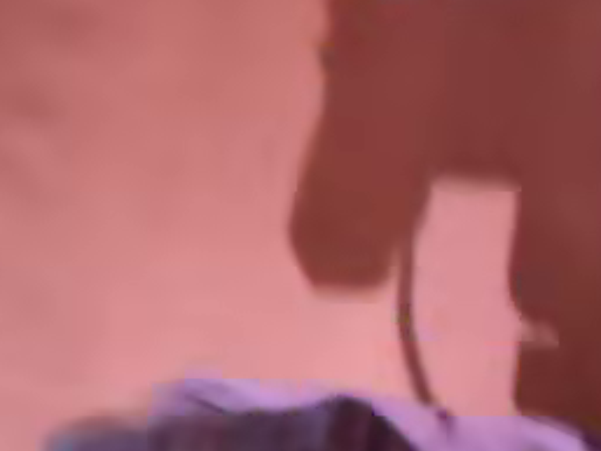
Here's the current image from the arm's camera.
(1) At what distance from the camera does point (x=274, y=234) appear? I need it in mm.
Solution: 319
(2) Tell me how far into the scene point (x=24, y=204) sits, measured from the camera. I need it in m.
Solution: 0.342
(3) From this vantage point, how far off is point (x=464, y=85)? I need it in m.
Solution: 0.336
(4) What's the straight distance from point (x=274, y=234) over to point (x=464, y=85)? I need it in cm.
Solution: 7.7
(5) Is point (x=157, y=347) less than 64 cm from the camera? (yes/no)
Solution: Yes
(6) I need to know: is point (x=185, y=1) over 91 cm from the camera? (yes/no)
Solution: No
